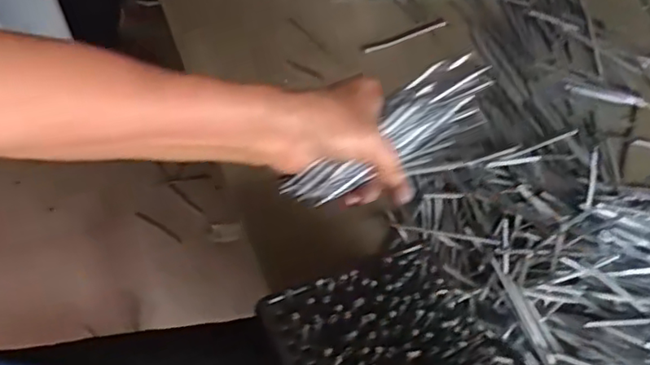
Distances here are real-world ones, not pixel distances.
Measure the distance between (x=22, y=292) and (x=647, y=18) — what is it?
110.6cm

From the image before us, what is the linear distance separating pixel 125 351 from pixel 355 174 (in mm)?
266

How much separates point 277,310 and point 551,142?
0.340 metres

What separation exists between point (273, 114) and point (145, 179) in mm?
786

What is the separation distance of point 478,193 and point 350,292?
0.219m

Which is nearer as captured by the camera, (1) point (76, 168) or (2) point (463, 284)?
(2) point (463, 284)

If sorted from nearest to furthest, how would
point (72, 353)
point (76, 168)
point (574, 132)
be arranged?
point (72, 353), point (574, 132), point (76, 168)

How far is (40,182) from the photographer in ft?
3.394

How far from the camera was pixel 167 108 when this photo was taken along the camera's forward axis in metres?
0.355

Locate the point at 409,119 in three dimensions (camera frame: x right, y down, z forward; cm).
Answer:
(6.1, -4.6, 42.4)

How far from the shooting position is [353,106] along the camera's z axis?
0.408 meters

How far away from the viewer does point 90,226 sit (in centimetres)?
110.8

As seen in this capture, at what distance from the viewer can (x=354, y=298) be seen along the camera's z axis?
1.351ft

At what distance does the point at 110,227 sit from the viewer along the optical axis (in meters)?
1.121

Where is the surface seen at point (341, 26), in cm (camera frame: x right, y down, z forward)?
(1.9, -17.8, 67.1)

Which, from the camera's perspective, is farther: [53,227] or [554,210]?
[53,227]

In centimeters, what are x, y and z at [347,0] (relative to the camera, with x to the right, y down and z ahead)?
(2.6, -21.4, 69.2)

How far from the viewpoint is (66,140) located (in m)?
0.345

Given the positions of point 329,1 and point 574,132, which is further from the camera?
point 329,1

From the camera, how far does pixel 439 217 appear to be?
1.862 feet

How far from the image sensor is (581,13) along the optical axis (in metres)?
0.686

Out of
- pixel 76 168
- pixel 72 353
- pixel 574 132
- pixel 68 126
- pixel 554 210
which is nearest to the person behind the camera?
pixel 68 126

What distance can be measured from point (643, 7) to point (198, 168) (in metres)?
0.763
